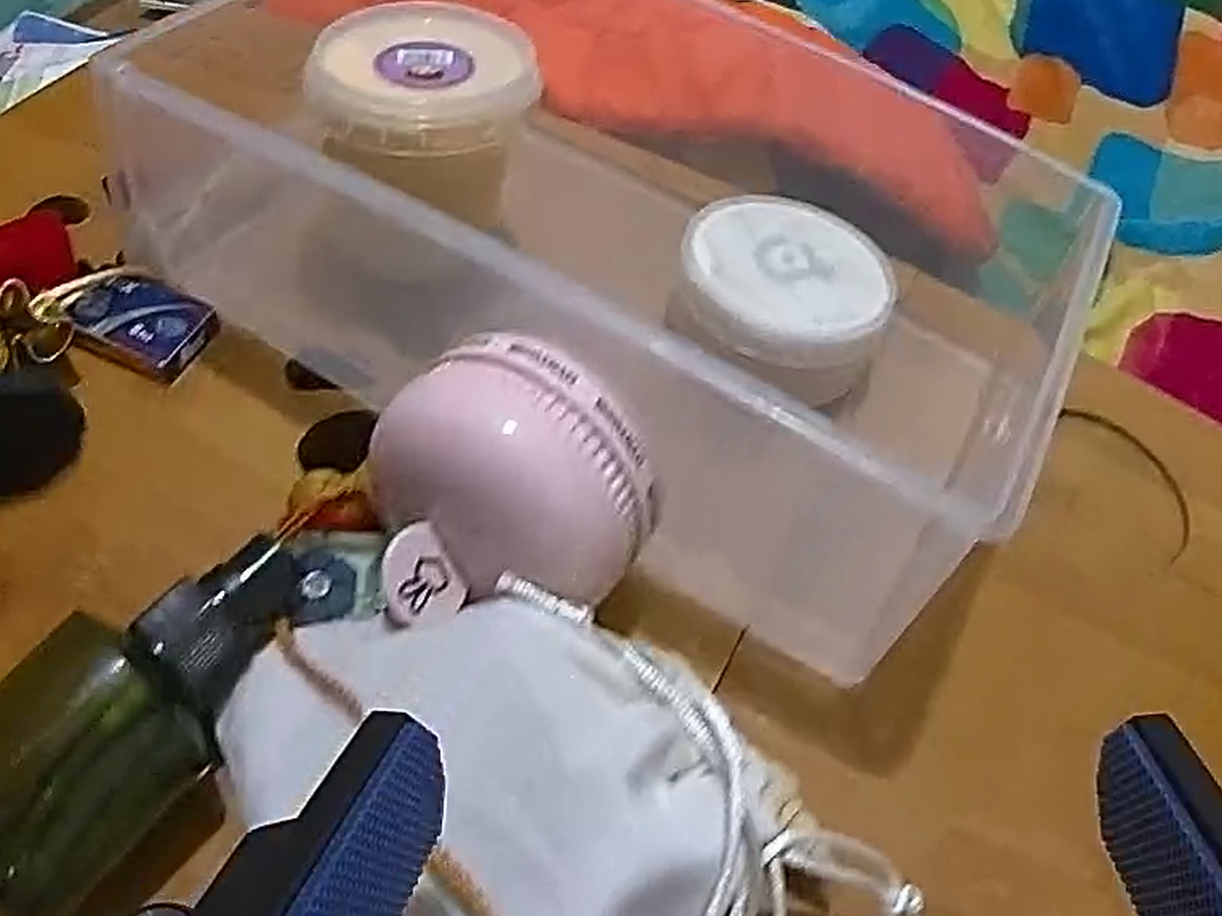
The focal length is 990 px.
Suppose someone pokes the green bottle at (72, 758) so it slides left in the picture; does it go away from the centre or toward the centre of the frame?
Options: toward the centre | away from the centre
Answer: away from the centre
Of the two upright gridlines in a rule-of-thirds overlay, which one, left or right, is more distant from the green bottle at (72, 758)?
Options: left | right
Answer: right
